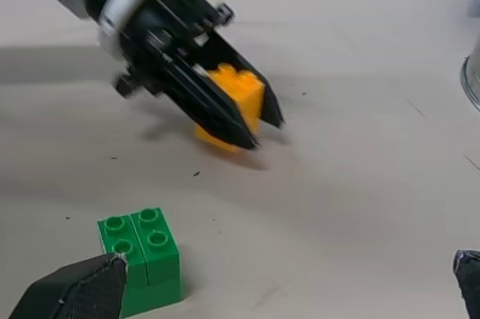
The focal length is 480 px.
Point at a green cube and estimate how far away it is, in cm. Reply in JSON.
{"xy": [145, 260], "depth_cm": 20.2}
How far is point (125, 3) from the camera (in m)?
0.260
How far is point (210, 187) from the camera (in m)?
0.287
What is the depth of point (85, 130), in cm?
31.7
